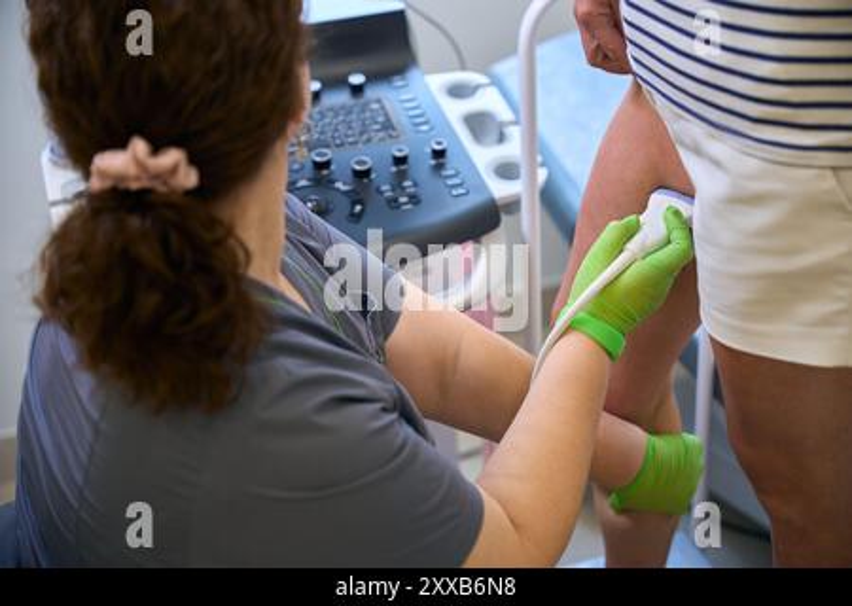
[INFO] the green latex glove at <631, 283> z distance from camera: 1.84 meters
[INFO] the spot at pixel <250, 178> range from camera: 1.58 meters
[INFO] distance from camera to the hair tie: 1.51 meters
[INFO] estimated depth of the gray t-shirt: 1.56 meters
